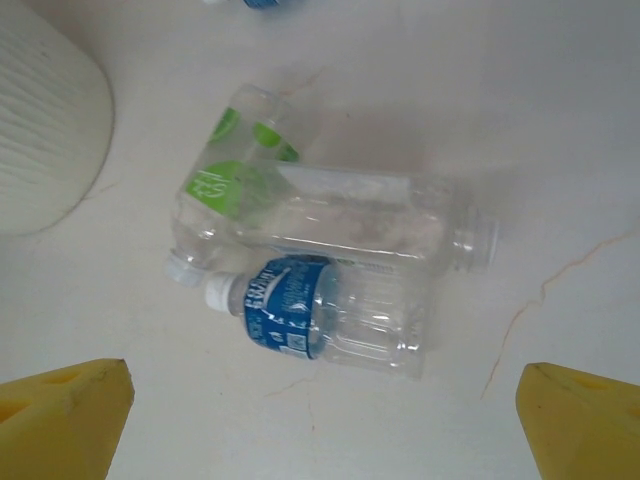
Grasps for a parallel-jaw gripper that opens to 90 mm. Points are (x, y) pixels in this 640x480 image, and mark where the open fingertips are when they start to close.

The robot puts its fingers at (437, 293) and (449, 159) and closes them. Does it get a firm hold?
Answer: No

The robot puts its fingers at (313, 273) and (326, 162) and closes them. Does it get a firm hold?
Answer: Yes

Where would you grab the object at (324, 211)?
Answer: [[349, 281], [370, 166]]

